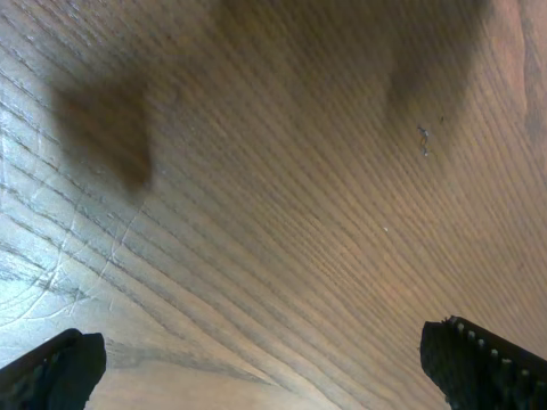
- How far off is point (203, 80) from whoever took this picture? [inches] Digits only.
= 4.7
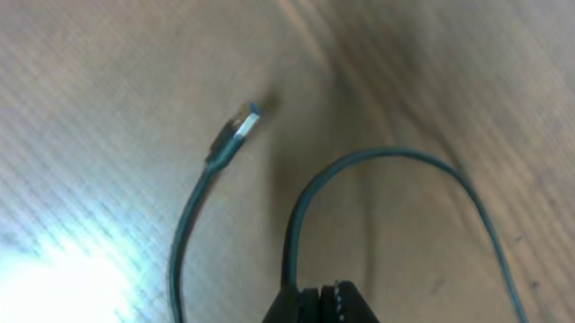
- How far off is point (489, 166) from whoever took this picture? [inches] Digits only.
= 10.0
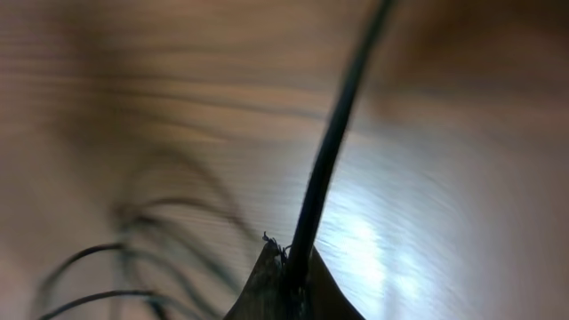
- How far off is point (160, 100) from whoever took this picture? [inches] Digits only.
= 7.4
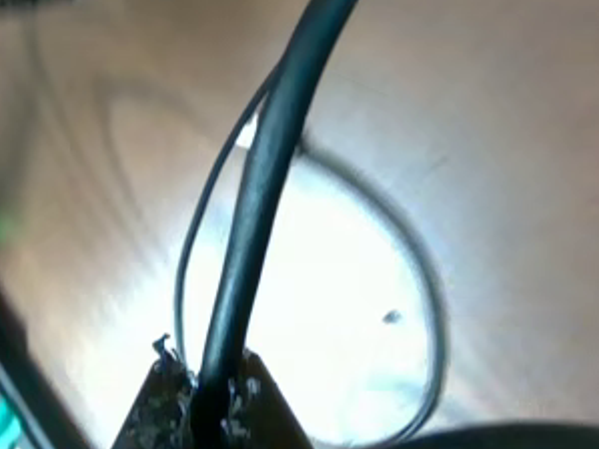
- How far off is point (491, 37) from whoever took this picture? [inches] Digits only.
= 11.3
